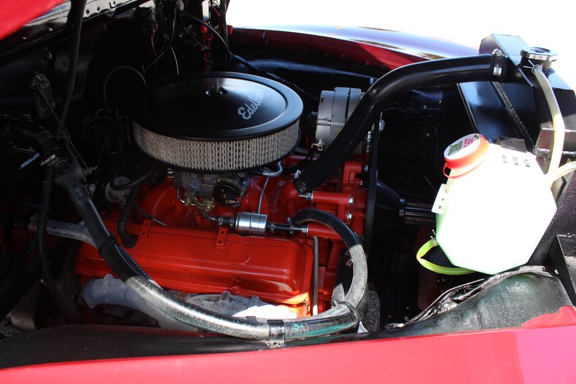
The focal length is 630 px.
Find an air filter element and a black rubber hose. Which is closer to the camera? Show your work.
Air filter element: at (217, 122), depth ≈ 129.4 cm
Black rubber hose: at (200, 315), depth ≈ 108.2 cm
Depths: 108.2 < 129.4
Closer to the camera: black rubber hose
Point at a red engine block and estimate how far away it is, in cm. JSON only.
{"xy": [233, 252], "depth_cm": 140.3}
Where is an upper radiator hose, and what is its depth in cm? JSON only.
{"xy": [387, 96], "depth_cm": 136.7}
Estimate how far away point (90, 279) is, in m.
1.46
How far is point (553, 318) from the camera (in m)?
1.07
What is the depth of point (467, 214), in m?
1.13
